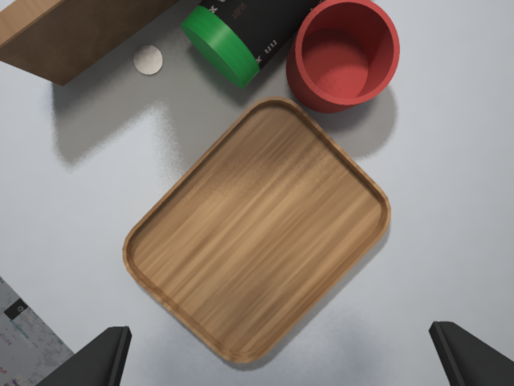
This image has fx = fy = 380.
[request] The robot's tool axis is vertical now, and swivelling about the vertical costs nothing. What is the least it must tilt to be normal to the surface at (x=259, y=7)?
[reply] ~13°.
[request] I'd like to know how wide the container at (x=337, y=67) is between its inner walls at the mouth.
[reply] ~56 millimeters.
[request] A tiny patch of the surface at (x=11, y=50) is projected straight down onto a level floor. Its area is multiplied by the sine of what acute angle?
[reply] ~0°.
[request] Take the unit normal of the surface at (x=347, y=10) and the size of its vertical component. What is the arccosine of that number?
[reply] ~90°.
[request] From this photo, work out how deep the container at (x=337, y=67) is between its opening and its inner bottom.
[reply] ~44 millimeters.
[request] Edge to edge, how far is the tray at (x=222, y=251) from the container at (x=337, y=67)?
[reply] ~5 millimeters.
